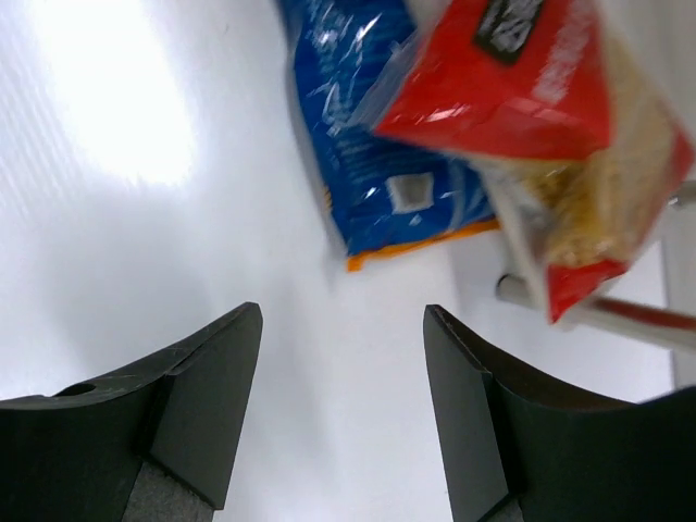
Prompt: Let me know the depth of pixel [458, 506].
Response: 10.0 cm

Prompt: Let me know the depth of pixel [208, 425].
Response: 9.8 cm

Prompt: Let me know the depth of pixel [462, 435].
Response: 9.5 cm

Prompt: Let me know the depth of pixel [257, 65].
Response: 26.6 cm

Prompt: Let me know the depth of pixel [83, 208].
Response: 23.5 cm

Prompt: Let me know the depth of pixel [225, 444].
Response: 11.0 cm

